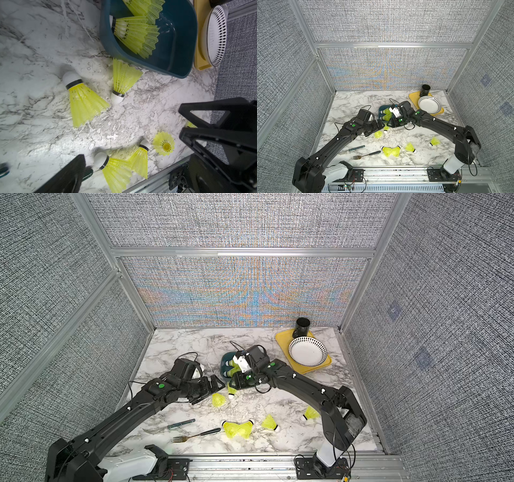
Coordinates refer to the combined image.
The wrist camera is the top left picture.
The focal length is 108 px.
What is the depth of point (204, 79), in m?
0.49
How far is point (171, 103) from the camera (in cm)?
35.8
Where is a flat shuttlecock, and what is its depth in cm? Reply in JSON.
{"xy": [86, 105], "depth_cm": 15.7}
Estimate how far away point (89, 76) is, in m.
0.20
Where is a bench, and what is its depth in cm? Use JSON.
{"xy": [27, 67], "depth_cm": 14.9}
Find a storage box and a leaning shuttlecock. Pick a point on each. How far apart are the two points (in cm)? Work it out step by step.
Storage box: pixel (183, 50), depth ~ 30.4 cm
Leaning shuttlecock: pixel (123, 78), depth ~ 19.6 cm
Difference in the image plane ~ 18.3 cm
Depth difference = 30.4 - 19.6 = 10.8 cm
Total distance = sqrt(difference in the image plane**2 + depth difference**2) = sqrt(18.3**2 + 10.8**2) = 21.2 cm
